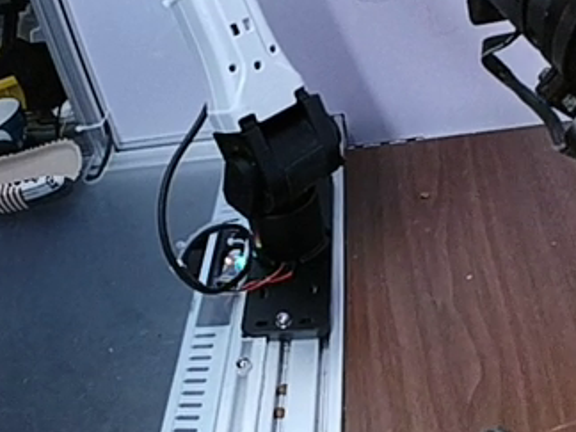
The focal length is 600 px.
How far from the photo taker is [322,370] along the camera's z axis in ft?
1.44

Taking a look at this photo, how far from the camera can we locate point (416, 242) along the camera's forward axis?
0.52 meters

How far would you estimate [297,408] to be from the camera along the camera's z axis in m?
0.41

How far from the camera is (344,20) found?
57.7 centimetres

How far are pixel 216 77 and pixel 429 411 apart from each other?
273mm

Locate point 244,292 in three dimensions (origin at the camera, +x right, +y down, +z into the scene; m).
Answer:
(-0.036, 0.064, 0.506)

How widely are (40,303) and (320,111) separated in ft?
1.05

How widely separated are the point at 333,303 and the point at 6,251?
1.198ft

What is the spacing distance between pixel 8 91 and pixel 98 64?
0.818 ft

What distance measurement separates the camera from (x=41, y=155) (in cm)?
66.5

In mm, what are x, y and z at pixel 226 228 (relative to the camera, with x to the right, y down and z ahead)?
(-59, 12, 577)

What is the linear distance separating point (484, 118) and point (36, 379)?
516 millimetres

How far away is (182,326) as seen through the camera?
492 millimetres

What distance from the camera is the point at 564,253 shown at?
469 millimetres

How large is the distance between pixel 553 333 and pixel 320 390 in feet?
0.58

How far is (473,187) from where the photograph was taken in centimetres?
55.9

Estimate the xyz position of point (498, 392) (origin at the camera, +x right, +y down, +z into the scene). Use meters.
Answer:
(0.145, 0.124, 0.390)

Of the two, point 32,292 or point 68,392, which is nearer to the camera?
point 68,392

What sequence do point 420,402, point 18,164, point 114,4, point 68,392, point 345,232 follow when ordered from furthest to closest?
point 18,164 → point 114,4 → point 345,232 → point 68,392 → point 420,402

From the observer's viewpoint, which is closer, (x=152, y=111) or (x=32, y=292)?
(x=32, y=292)

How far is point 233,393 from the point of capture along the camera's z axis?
0.43 metres

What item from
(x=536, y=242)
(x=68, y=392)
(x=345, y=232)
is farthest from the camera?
(x=345, y=232)

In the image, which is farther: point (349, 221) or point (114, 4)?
point (114, 4)
